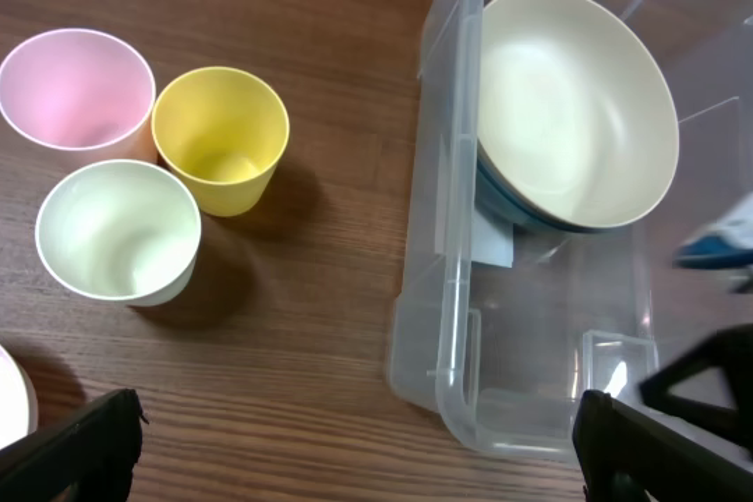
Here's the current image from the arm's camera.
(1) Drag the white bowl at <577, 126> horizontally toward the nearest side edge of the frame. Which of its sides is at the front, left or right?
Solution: right
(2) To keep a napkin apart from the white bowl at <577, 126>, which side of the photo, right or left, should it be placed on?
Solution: left
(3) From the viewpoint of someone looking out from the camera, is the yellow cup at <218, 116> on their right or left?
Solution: left
